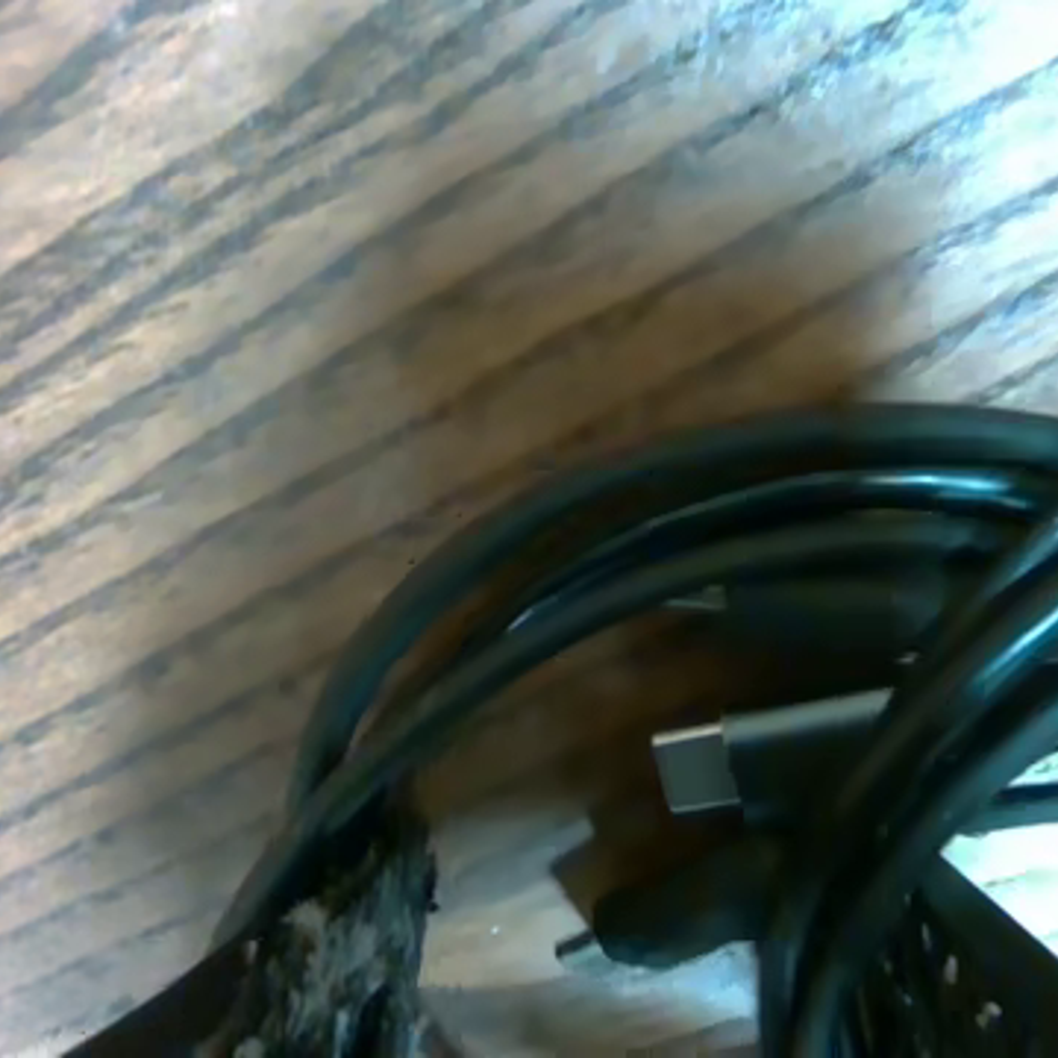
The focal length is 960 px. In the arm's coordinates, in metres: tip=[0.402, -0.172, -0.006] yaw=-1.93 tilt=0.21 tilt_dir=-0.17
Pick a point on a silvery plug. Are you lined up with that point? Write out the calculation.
Silvery plug: at (739, 762)
Spot straight below the gripper: (642, 868)
Error right in the picture ≈ 0.008 m
Error up in the picture ≈ 0.015 m
Picture right, in the arm's axes = (cos(yaw), sin(yaw)) = (cos(-1.93), sin(-1.93)) = (-0.352, -0.936)
Picture up, in the arm's axes = (-sin(yaw), cos(yaw)) = (0.936, -0.352)
Move = error right * picture right + error up * picture up = 0.008 * (-0.352, -0.936) + 0.015 * (0.936, -0.352) = (0.011, -0.013) m
Goal = tip + move = (0.402, -0.172) + (0.011, -0.013) = (0.413, -0.185) m
Distance to move = sqrt(0.011^2 + (-0.013)^2) = 0.017 m
Lined up (within 0.02 m)? 0.017 < 0.02, so yes
